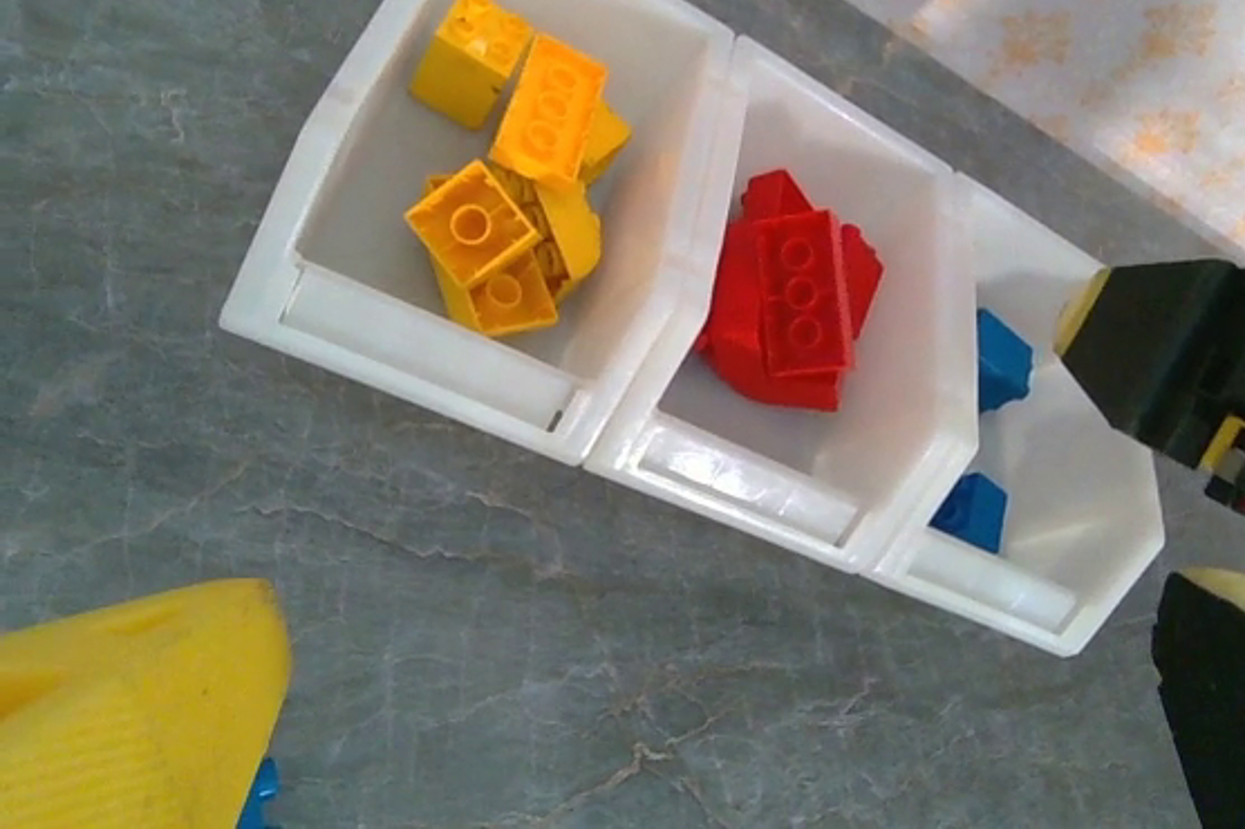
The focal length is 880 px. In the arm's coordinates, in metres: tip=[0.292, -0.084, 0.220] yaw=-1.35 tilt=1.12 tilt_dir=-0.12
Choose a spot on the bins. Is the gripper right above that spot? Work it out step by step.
Bins: at (740, 494)
Going straight down, the gripper lands at: (300, 753)
Gap right in the image ≈ 0.122 m
Gap up in the image ≈ 0.085 m
Image right, in the arm's axes = (cos(yaw), sin(yaw)) = (cos(-1.35), sin(-1.35)) = (0.219, -0.976)
Image up, in the arm's axes = (-sin(yaw), cos(yaw)) = (0.976, 0.219)
Move = gap right × image right + gap up × image up = 0.122 × (0.219, -0.976) + 0.085 × (0.976, 0.219) = (0.110, -0.100) m
Goal = tip + move = (0.292, -0.084) + (0.110, -0.100) = (0.402, -0.184) m
Distance to move = √(0.110² + (-0.100)²) = 0.149 m
Lined up (within 0.02 m)? 0.149 ≥ 0.02, so no
